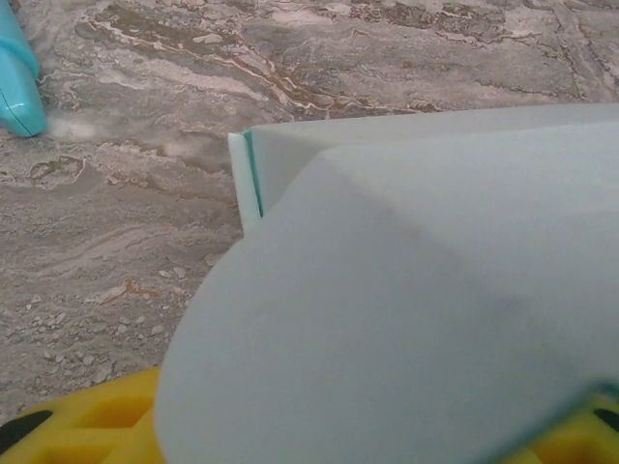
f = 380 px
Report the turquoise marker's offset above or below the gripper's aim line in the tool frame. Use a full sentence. Measured in the wrist cam image, the turquoise marker's vertical distance from the end effector's aim line is 4.9 cm up.
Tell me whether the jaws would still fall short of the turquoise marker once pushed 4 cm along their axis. yep
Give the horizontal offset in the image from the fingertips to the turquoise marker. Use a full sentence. The lateral offset of the turquoise marker from the gripper fingertips is 12.3 cm to the left.
